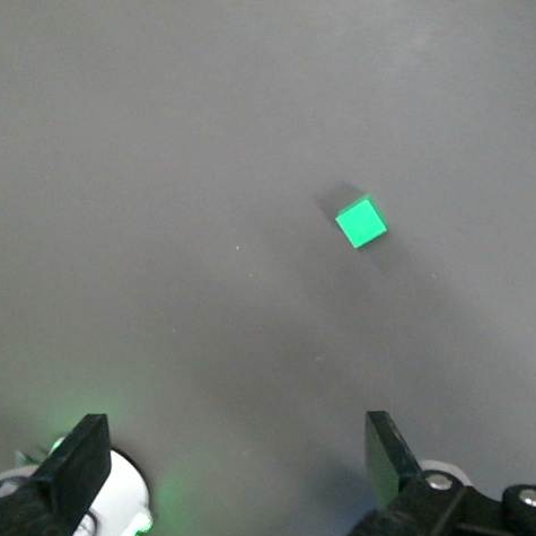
Q: Should the jaws be shifted right to match up with the green cube? True or false?
A: True.
Q: Determine if the end effector, advanced 20 cm along its pointing direction, would still be short of the green cube. True or false?
A: True.
